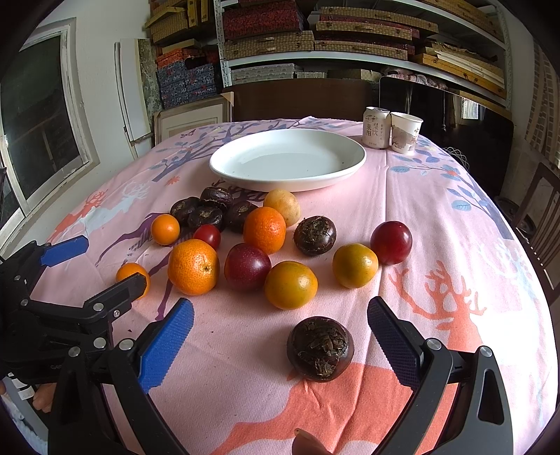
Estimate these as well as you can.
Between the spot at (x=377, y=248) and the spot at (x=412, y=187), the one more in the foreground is the spot at (x=377, y=248).
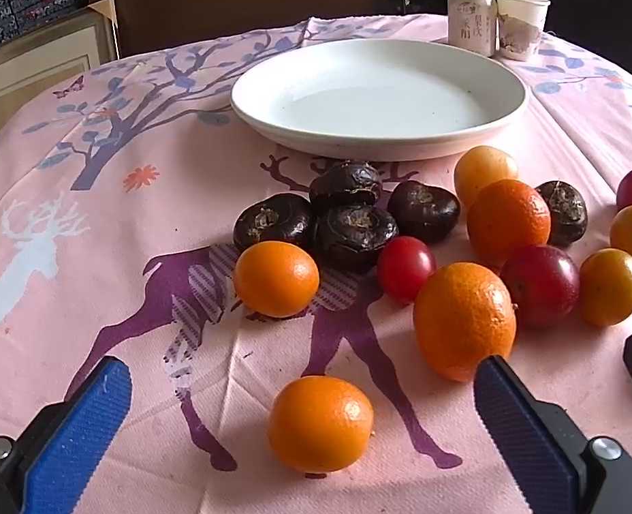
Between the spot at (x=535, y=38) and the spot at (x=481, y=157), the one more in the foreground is the spot at (x=481, y=157).
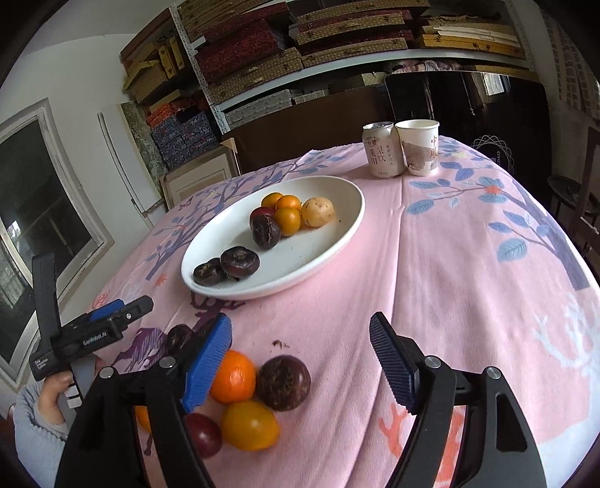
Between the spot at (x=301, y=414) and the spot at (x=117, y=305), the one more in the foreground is the spot at (x=301, y=414).
